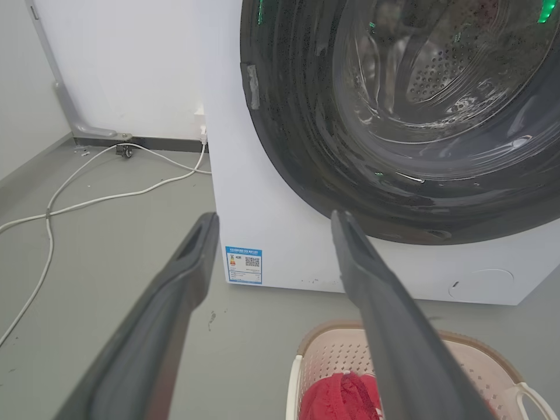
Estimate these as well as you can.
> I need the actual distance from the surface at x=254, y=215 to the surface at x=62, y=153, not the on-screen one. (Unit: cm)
103.2 centimetres
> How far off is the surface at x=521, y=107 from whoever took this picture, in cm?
35.7 centimetres
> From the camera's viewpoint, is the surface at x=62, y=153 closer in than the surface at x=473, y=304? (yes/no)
no
